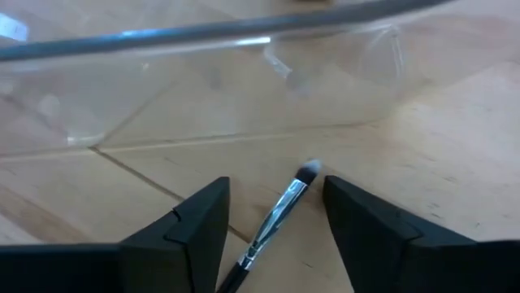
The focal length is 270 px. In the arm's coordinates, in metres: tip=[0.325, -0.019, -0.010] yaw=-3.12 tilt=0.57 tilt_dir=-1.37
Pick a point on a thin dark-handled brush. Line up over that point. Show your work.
Thin dark-handled brush: at (280, 213)
Spot straight below the gripper: (284, 189)
Offset right in the picture ≈ -0.001 m
Offset up in the picture ≈ -0.010 m
Picture right, in the arm's axes = (cos(yaw), sin(yaw)) = (cos(-3.12), sin(-3.12)) = (-1.000, -0.022)
Picture up, in the arm's axes = (-sin(yaw), cos(yaw)) = (0.022, -1.000)
Move = offset right × picture right + offset up × picture up = -0.001 × (-1.000, -0.022) + (-0.010) × (0.022, -1.000) = (0.001, 0.010) m
New position = tip + move = (0.325, -0.019) + (0.001, 0.010) = (0.326, -0.009) m
Length of the move = √(0.001² + 0.010²) = 0.010 m
Lined up already (within 0.02 m)? 0.010 < 0.02, so yes
